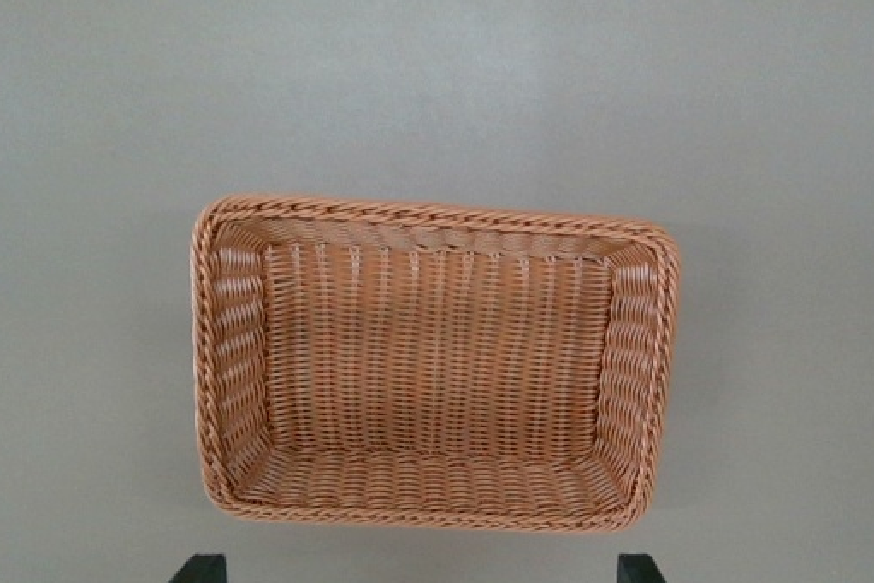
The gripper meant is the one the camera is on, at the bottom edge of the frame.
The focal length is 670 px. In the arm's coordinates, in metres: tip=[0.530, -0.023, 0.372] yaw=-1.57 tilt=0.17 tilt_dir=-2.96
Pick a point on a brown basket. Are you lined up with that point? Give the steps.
Brown basket: pixel (409, 363)
Spot straight below the gripper: (437, 280)
Offset right in the image ≈ -0.024 m
Offset up in the image ≈ -0.068 m
Image right, in the arm's axes = (cos(yaw), sin(yaw)) = (cos(-1.57), sin(-1.57)) = (0.001, -1.000)
Image up, in the arm's axes = (-sin(yaw), cos(yaw)) = (1.000, 0.001)
Move = offset right × image right + offset up × image up = -0.024 × (0.001, -1.000) + (-0.068) × (1.000, 0.001) = (-0.068, 0.024) m
Target = tip + move = (0.530, -0.023) + (-0.068, 0.024) = (0.462, 0.001) m
Length of the move = √((-0.068)² + 0.024²) = 0.072 m
Lined up (within 0.02 m)? 0.072 ≥ 0.02, so no
